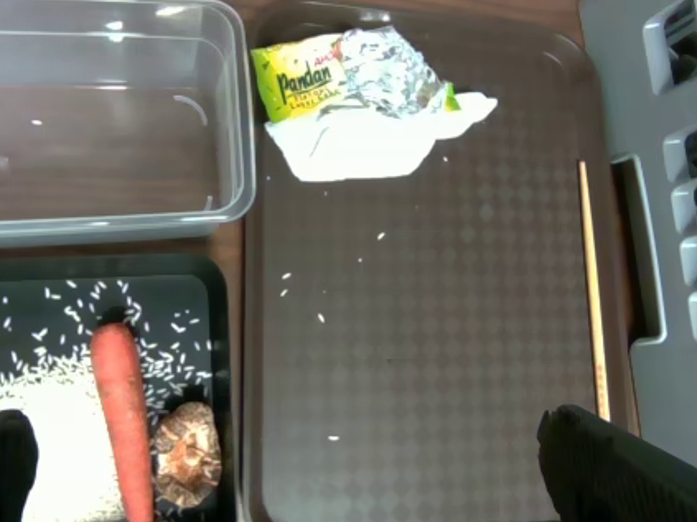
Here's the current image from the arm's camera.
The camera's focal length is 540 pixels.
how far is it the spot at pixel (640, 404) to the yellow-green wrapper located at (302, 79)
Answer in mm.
371
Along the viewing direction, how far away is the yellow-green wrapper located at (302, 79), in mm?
396
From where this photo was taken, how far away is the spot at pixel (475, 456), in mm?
409
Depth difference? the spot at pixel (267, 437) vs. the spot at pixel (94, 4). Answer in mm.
82
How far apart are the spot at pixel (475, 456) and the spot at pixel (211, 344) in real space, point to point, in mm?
210
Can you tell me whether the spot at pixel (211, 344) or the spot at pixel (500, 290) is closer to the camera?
spot at pixel (211, 344)
